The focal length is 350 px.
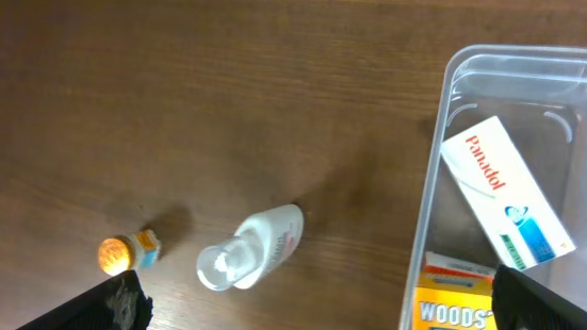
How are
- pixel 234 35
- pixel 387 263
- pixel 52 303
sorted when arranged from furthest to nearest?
pixel 52 303
pixel 234 35
pixel 387 263

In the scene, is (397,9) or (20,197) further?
(20,197)

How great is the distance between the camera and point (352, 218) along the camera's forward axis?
33.9cm

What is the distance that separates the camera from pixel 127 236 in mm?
369

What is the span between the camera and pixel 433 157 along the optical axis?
0.229m

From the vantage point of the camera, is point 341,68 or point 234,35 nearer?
point 341,68

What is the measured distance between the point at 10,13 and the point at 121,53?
20.3 cm

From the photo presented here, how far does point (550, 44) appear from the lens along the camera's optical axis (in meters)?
0.291

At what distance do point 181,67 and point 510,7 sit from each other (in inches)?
13.37

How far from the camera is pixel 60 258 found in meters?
0.447

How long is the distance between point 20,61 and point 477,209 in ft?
1.920

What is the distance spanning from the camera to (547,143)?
290 millimetres

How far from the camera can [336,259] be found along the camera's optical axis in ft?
1.126

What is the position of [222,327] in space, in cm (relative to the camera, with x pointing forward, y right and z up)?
(37.9, -7.8, -17.7)

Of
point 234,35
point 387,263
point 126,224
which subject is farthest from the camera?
point 126,224

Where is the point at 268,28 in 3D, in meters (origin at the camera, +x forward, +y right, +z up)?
(0.369, -0.026, 0.146)

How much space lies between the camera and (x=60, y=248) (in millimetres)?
447

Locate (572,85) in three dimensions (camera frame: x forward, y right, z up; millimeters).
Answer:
(244, 204, 58)

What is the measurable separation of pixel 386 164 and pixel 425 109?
0.208ft

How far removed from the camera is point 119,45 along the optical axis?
1.400 ft

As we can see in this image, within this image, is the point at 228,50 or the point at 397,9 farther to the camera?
the point at 228,50

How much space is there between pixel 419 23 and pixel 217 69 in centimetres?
21.5

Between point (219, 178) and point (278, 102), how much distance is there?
4.12 inches
